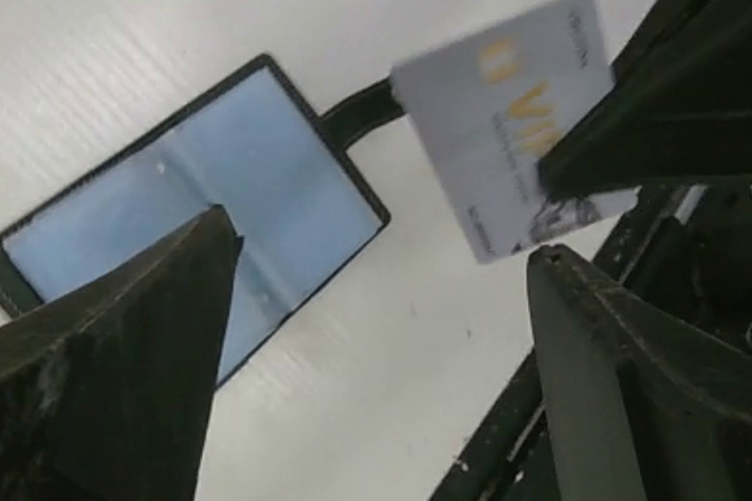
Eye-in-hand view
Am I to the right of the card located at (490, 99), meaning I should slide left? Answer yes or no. No
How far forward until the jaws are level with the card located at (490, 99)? Approximately 2.4 in.
